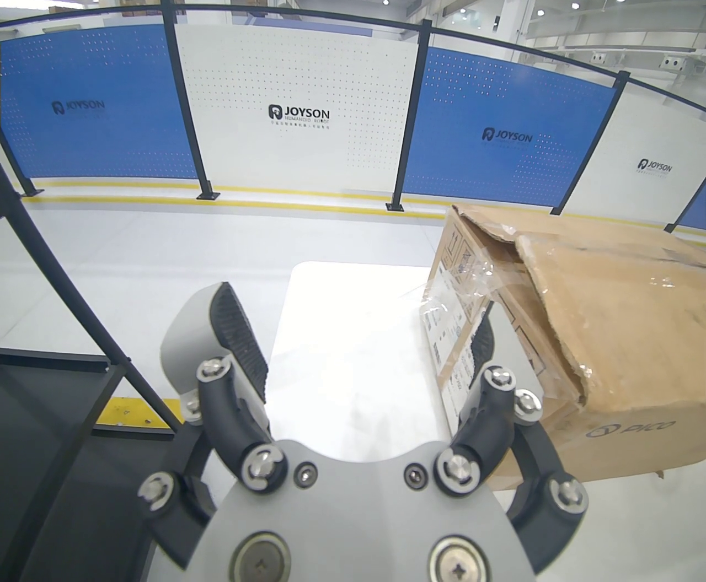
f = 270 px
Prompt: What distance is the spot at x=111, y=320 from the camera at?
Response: 3.4 feet

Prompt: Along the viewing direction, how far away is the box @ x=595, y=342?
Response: 0.5 feet

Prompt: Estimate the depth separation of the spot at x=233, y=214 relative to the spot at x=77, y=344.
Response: 3.0 feet

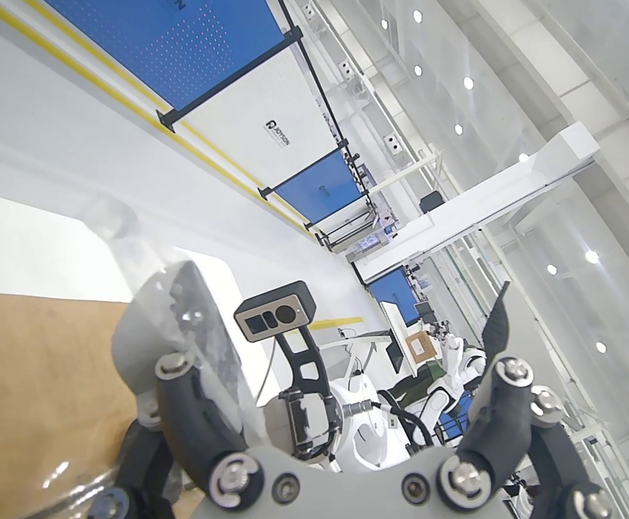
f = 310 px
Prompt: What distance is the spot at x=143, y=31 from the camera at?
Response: 6.0 feet

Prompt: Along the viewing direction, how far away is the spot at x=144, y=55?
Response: 6.4 feet

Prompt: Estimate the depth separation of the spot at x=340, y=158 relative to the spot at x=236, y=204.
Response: 1.8 feet

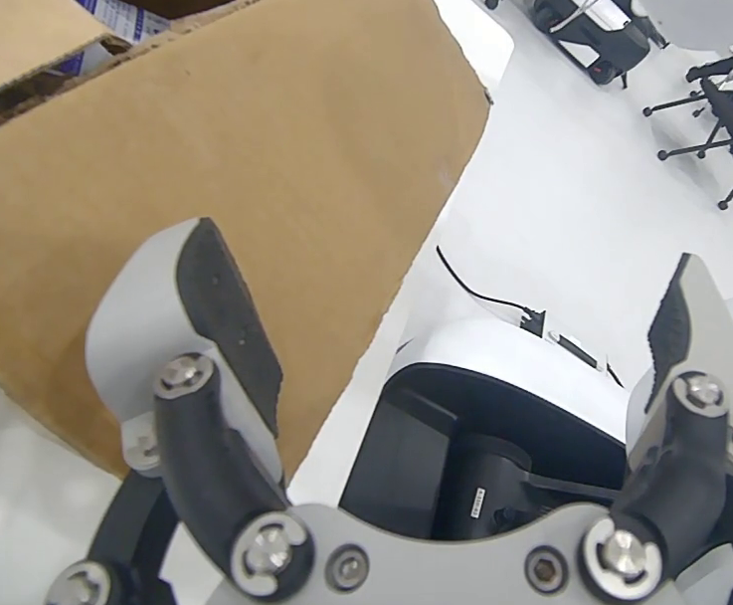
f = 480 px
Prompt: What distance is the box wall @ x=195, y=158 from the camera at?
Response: 0.5 feet

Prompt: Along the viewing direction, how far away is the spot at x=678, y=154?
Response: 8.3 feet

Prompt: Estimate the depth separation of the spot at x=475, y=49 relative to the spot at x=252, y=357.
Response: 1.7 feet

